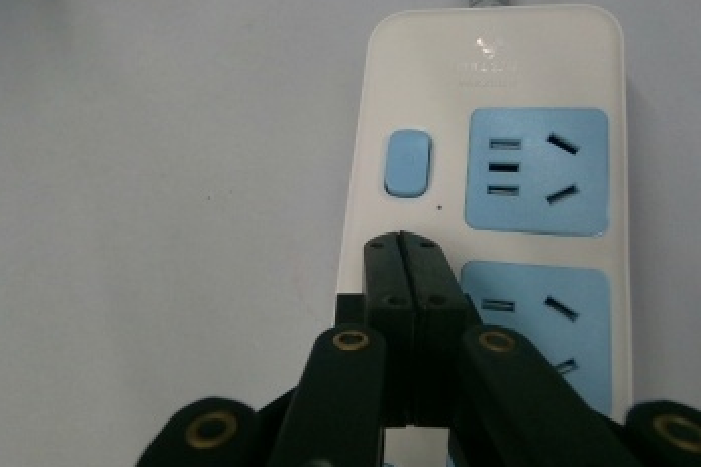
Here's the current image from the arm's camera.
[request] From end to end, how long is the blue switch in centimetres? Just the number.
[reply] 1.9
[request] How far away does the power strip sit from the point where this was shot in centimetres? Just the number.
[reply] 11.4
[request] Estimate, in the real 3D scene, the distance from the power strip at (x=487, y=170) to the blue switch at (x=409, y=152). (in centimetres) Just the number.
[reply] 2.1
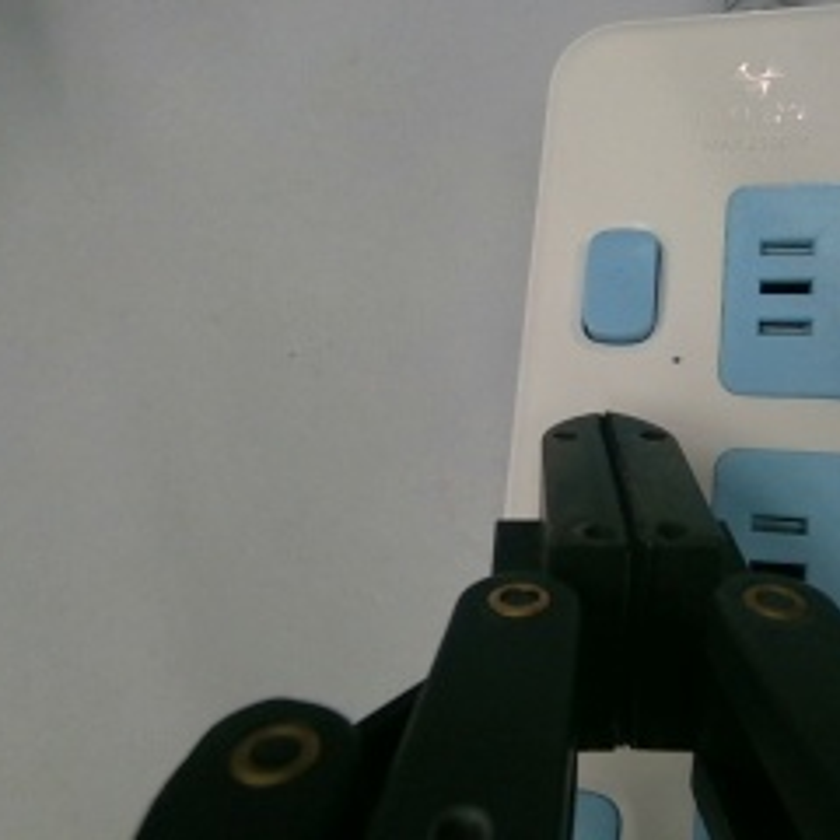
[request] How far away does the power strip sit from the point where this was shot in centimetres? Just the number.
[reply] 11.4
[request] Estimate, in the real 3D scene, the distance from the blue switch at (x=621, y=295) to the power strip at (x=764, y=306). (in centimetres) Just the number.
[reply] 2.2
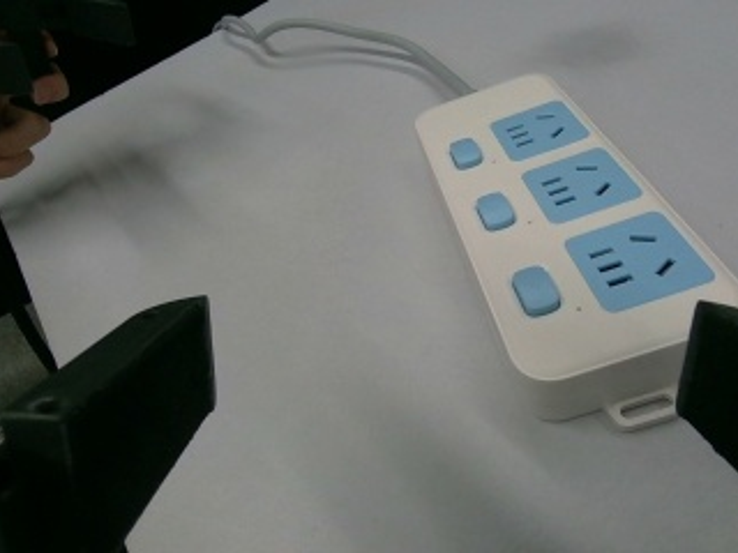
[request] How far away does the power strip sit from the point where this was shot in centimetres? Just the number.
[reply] 16.1
